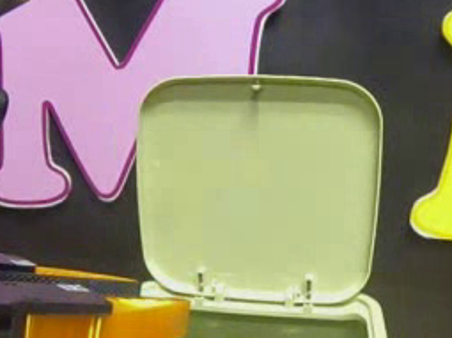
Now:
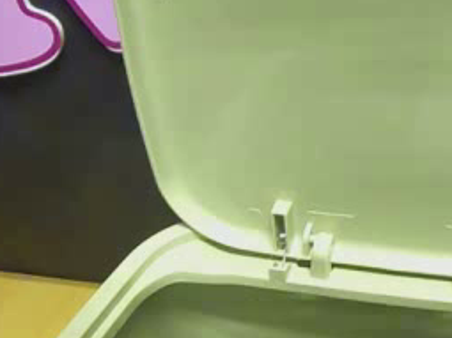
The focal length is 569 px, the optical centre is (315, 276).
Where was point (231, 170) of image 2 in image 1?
[178, 254]
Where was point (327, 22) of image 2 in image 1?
[225, 186]
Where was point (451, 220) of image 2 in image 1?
[281, 275]
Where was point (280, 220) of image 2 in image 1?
[200, 276]
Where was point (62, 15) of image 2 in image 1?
[73, 172]
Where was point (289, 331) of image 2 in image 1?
out of view
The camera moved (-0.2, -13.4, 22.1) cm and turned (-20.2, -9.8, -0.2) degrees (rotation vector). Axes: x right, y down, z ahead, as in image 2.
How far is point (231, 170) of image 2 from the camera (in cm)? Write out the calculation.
In image 1: (178, 254)
Lens distortion: too large to triangulate
Depth ≈ 20.9 cm
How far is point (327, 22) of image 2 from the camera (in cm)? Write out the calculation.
In image 1: (225, 186)
Lens distortion: too large to triangulate
Depth ≈ 15.8 cm
